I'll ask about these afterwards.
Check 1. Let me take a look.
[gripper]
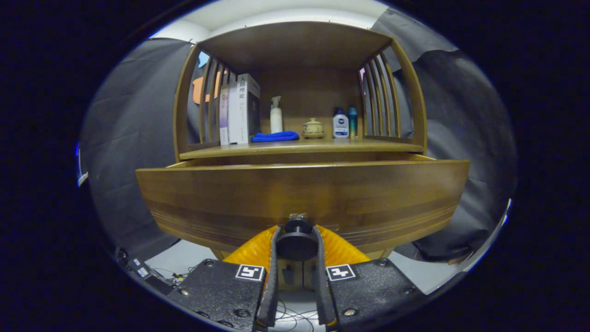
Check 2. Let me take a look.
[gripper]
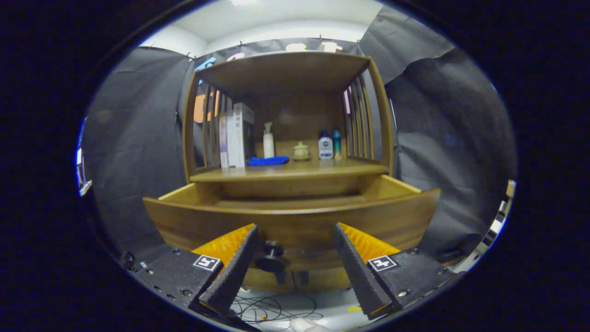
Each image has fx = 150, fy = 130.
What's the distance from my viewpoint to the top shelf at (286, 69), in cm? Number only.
39.2
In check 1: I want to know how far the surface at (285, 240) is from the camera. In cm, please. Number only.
10.8
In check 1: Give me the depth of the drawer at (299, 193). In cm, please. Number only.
15.2
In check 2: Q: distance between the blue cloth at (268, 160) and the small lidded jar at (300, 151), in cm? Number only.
14.0
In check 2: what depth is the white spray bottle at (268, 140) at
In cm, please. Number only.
61.6
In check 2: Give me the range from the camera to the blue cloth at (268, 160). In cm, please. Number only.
53.1
